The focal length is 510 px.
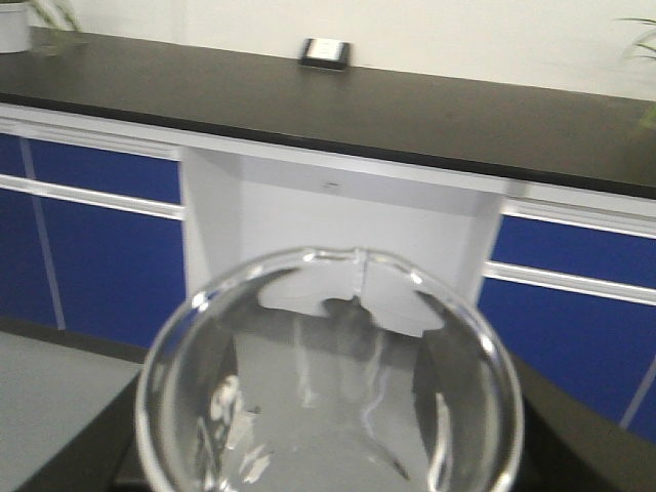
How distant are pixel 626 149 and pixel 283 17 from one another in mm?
1070

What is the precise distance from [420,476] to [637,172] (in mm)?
1023

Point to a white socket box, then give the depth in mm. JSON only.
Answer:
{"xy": [326, 52], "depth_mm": 1568}

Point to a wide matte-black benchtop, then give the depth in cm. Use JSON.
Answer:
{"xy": [410, 108], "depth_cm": 122.6}

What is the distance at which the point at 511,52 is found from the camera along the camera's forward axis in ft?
4.936

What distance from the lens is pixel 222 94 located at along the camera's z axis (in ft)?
3.990

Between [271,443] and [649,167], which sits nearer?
[271,443]

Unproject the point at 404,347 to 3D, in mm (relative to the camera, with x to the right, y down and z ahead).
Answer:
(16, 25, 106)

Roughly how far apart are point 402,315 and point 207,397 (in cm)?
4.2

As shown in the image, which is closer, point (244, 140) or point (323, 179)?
point (244, 140)

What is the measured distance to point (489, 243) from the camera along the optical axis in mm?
1045

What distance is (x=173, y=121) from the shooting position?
1.038 meters

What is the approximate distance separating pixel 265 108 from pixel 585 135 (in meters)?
0.711

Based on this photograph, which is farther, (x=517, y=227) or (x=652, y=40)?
(x=652, y=40)

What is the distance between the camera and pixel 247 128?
1010 millimetres

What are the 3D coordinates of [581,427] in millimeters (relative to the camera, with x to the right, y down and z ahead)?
(39, 30, 78)

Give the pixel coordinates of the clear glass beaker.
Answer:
[330, 390]

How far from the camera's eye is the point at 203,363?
9.7 cm

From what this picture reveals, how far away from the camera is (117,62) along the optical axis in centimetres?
142.7

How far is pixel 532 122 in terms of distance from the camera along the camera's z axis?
1.186 meters
